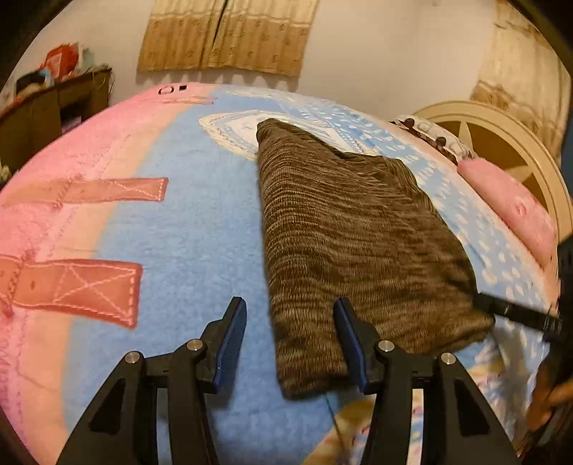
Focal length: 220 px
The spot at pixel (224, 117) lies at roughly 38 centimeters from the camera.
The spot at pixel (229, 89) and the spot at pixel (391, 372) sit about 106 centimeters from each other.
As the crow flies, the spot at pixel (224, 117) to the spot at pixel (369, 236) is 39 centimeters.
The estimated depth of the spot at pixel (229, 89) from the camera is 77 centimeters.
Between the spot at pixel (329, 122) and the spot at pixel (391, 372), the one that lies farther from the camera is the spot at pixel (329, 122).
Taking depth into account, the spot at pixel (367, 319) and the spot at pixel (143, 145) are 32 centimeters apart.
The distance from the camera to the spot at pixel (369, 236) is 15 centimeters.
